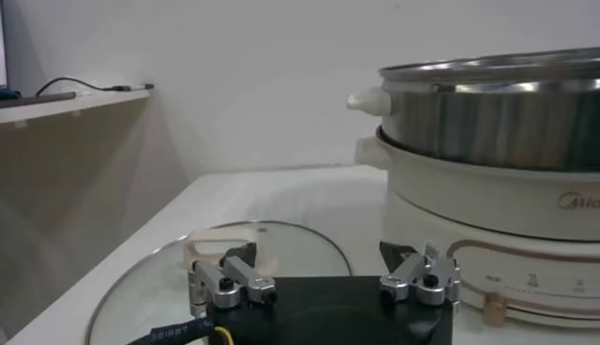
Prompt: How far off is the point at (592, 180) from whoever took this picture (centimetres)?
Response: About 20.9 cm.

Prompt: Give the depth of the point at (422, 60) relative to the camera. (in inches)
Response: About 25.1 in.

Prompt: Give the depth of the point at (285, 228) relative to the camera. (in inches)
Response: About 18.4 in.

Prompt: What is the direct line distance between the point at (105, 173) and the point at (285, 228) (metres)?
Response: About 0.610 m.

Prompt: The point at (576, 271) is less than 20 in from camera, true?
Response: Yep.

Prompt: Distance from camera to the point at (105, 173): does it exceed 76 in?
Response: Nope.

